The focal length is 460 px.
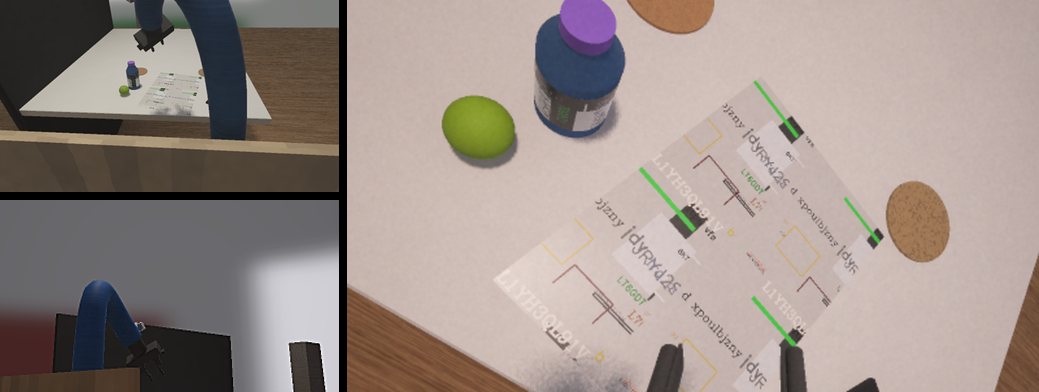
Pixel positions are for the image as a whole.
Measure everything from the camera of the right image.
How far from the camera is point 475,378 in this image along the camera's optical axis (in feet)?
3.634

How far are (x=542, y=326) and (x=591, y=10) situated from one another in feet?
0.705

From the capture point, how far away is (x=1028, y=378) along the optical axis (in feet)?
5.388

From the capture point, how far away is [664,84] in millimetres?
425

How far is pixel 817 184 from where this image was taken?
452 millimetres

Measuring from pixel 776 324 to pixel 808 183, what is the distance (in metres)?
0.144

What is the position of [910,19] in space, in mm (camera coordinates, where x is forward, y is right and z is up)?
(554, 272, 218)

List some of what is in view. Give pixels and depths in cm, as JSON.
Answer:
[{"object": "bottle", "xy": [577, 67], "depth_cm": 29.9}, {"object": "ball", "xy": [479, 128], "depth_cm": 32.8}]

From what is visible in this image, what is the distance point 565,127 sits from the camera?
36.7cm

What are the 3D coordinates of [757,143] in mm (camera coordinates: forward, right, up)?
(441, 65, 50)

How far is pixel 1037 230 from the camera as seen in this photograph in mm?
548

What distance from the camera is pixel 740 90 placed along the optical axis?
0.449 meters

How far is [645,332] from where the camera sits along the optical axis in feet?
1.201
